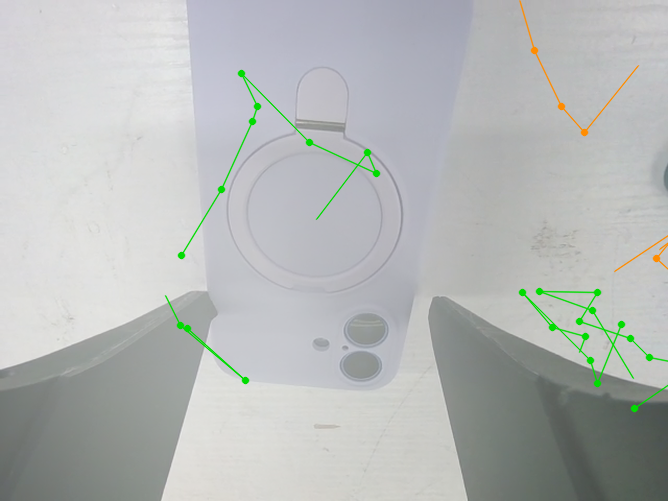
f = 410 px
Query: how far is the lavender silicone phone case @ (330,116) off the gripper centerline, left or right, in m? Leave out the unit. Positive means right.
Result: 0.004
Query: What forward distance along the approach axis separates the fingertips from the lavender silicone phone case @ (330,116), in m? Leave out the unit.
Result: 0.027
